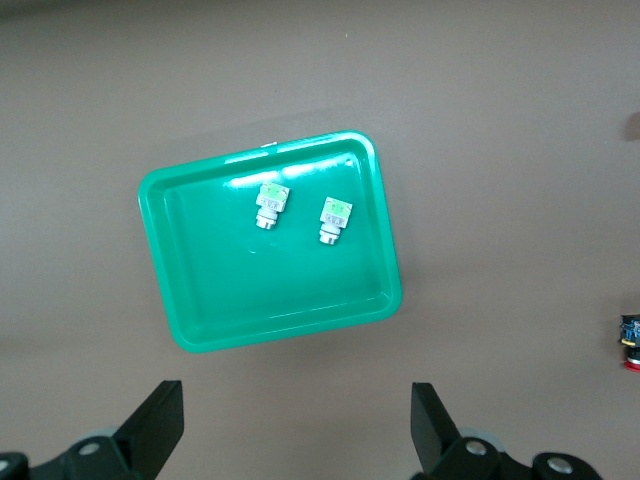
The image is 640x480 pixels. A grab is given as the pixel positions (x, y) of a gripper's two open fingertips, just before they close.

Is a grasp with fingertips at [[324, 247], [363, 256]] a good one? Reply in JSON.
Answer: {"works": false, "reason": "finger_hits_object"}

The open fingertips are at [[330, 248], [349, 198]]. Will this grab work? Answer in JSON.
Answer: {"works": true}

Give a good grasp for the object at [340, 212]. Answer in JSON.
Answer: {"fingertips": [[314, 215], [352, 227]]}

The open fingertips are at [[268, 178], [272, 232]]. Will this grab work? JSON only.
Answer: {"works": true}

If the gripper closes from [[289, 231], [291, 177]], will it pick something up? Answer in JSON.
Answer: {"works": false, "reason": "slips"}

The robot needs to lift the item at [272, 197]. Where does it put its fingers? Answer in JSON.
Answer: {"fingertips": [[252, 198], [290, 212]]}

